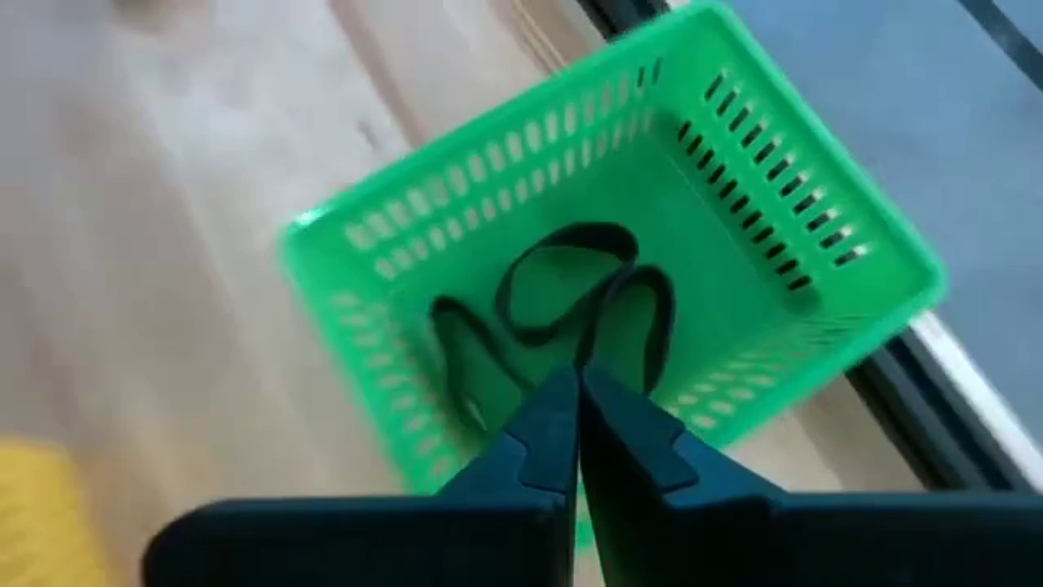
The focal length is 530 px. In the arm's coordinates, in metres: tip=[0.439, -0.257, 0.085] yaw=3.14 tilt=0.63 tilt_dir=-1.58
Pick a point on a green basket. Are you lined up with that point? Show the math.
Green basket: at (668, 141)
Where the gripper would land if lowered straight down: (559, 408)
Gap right in the picture ≈ 0.043 m
Gap up in the picture ≈ 0.102 m
Picture right, in the arm's axes = (cos(yaw), sin(yaw)) = (cos(3.14), sin(3.14)) = (-1.000, 0.002)
Picture up, in the arm's axes = (-sin(yaw), cos(yaw)) = (-0.002, -1.000)
Move = gap right * picture right + gap up * picture up = 0.043 * (-1.000, 0.002) + 0.102 * (-0.002, -1.000) = (-0.043, -0.102) m
New position = tip + move = (0.439, -0.257) + (-0.043, -0.102) = (0.396, -0.359) m
Length of the move = sqrt((-0.043)^2 + (-0.102)^2) = 0.111 m
Lined up (within 0.02 m)? 0.111 >= 0.02, so no
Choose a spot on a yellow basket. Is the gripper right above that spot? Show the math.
Yellow basket: at (52, 556)
Where the gripper would land if lowered straight down: (559, 408)
Gap right in the picture ≈ -0.149 m
Gap up in the picture ≈ -0.044 m
Picture right, in the arm's axes = (cos(yaw), sin(yaw)) = (cos(3.14), sin(3.14)) = (-1.000, 0.002)
Picture up, in the arm's axes = (-sin(yaw), cos(yaw)) = (-0.002, -1.000)
Move = gap right * picture right + gap up * picture up = -0.149 * (-1.000, 0.002) + (-0.044) * (-0.002, -1.000) = (0.149, 0.044) m
New position = tip + move = (0.439, -0.257) + (0.149, 0.044) = (0.588, -0.213) m
Length of the move = sqrt(0.149^2 + 0.044^2) = 0.155 m
Lined up (within 0.02 m)? 0.155 >= 0.02, so no
